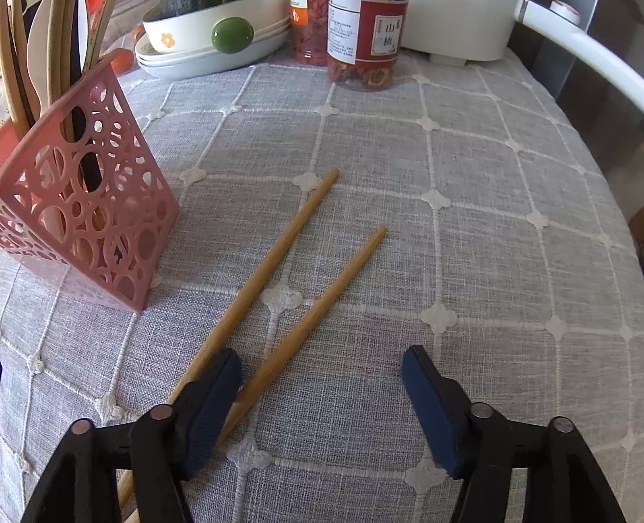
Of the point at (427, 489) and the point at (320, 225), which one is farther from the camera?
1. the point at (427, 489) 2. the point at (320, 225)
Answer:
2. the point at (320, 225)
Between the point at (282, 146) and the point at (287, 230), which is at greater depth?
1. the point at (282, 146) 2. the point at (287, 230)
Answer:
1. the point at (282, 146)
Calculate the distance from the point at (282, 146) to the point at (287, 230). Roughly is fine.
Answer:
7 centimetres
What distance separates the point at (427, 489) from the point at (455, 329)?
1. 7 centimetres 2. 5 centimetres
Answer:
1. 7 centimetres
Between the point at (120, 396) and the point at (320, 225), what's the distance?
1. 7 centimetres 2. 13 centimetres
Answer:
2. 13 centimetres
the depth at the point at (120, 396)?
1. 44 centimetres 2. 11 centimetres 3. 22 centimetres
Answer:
2. 11 centimetres
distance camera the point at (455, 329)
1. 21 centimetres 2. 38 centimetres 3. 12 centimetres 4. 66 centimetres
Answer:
3. 12 centimetres
